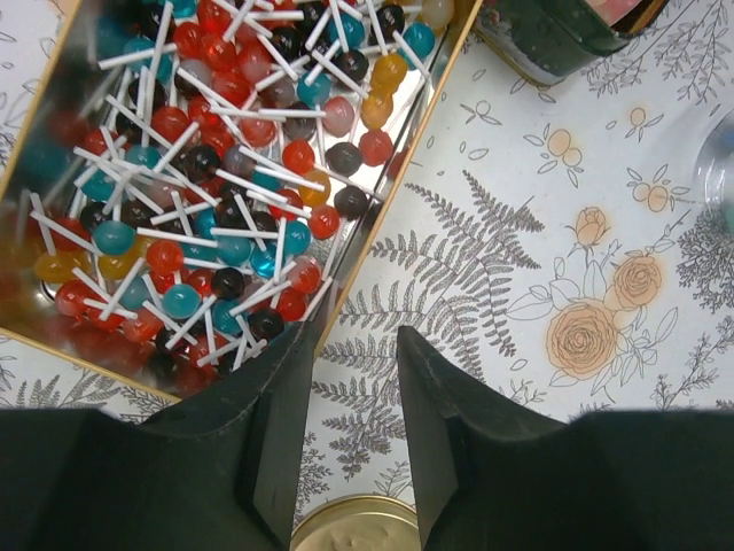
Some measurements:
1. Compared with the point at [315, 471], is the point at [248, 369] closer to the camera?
Yes.
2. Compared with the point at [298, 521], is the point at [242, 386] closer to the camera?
Yes.
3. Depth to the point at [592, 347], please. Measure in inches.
I'd estimate 9.0in.
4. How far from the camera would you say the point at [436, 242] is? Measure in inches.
Maybe 8.4in.
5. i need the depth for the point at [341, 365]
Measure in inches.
It's roughly 8.4in from the lens.
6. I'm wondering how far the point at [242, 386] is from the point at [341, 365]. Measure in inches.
About 4.9in apart.
